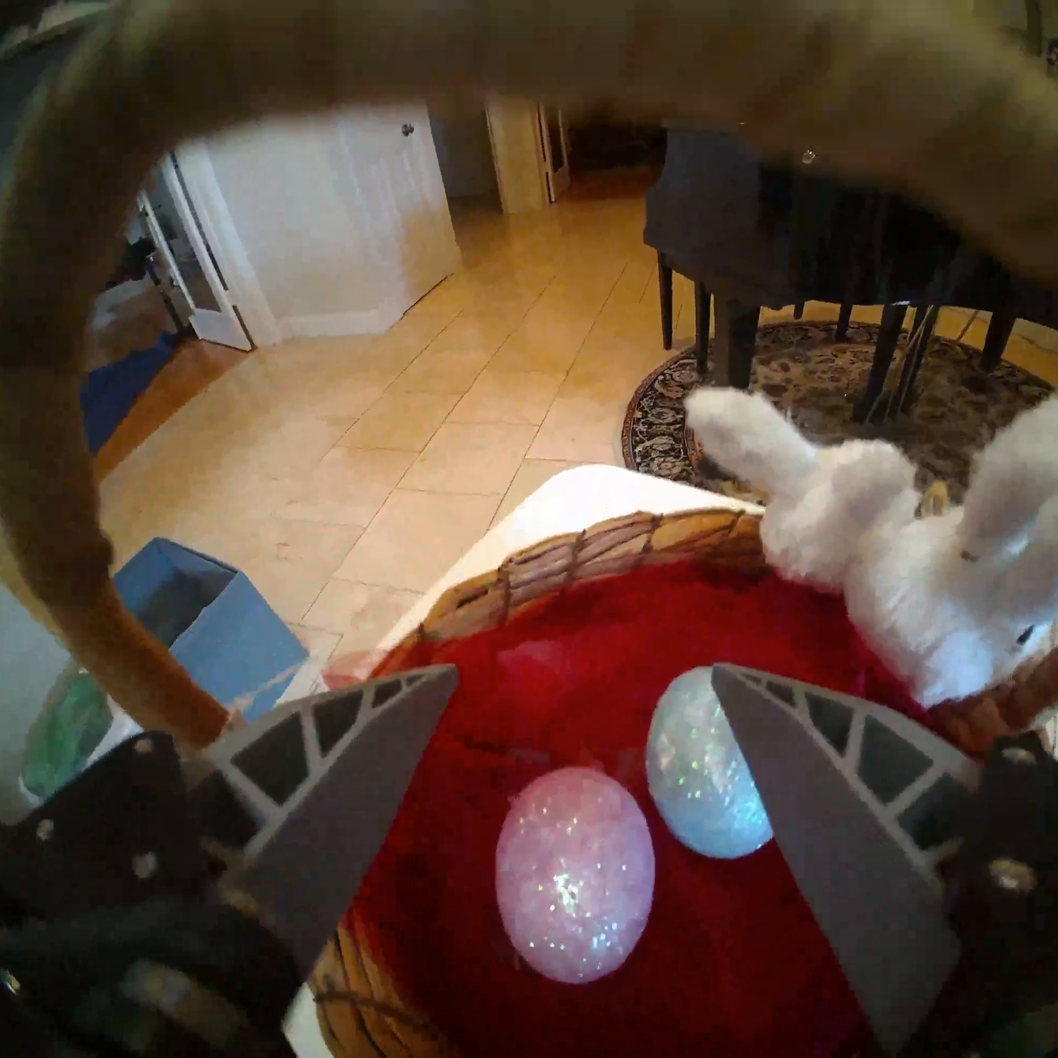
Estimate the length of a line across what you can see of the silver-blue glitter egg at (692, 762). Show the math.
Real size ≈ 4.7 cm
Edge pixels: (665, 691), (729, 858)
Size in the image = √((729 − 665)² + (858 − 691)²) = 179 px
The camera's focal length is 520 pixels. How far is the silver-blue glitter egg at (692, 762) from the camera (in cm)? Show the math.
Depth = focal length × real size ÷ size in the image = 520 × 4.7 ÷ 179 = 13.7 cm
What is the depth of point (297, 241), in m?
2.446
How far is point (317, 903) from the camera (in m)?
0.071
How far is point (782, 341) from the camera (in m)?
2.137
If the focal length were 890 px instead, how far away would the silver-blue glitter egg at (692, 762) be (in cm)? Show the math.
Depth = focal length × real size ÷ size in the image = 890 × 4.7 ÷ 179 = 23.4 cm
